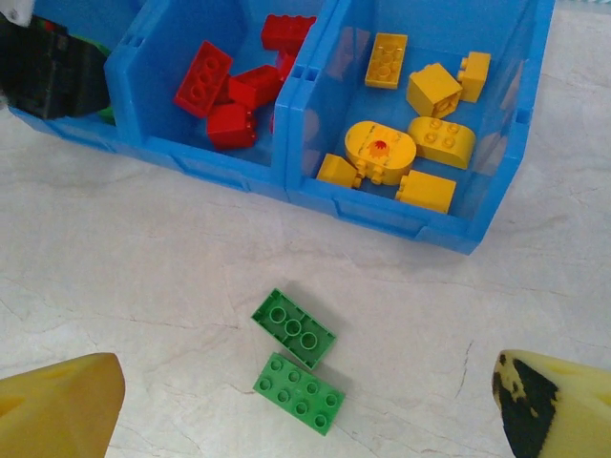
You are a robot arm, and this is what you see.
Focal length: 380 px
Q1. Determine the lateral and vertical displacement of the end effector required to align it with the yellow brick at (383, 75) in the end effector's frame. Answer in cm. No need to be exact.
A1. 8 cm to the right, 5 cm up

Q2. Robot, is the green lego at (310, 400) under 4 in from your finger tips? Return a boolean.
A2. false

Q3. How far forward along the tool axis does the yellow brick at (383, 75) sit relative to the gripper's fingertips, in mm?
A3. 335 mm

